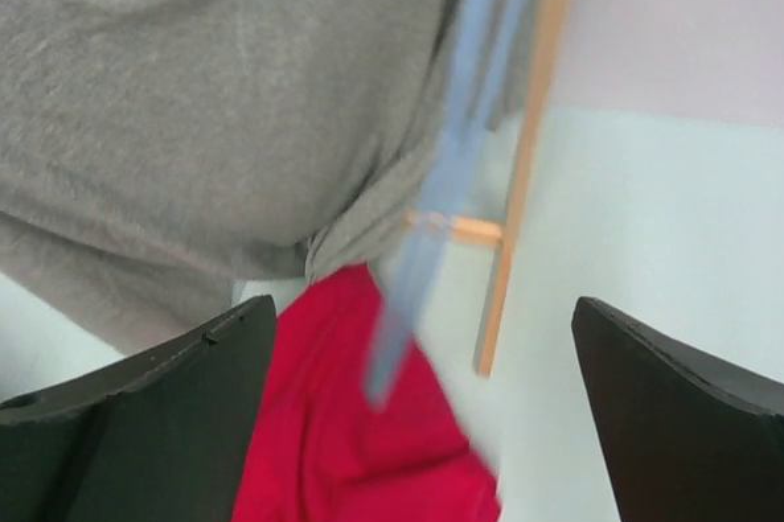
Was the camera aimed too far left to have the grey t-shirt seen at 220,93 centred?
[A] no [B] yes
[A] no
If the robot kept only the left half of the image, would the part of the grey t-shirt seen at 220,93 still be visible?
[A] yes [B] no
[A] yes
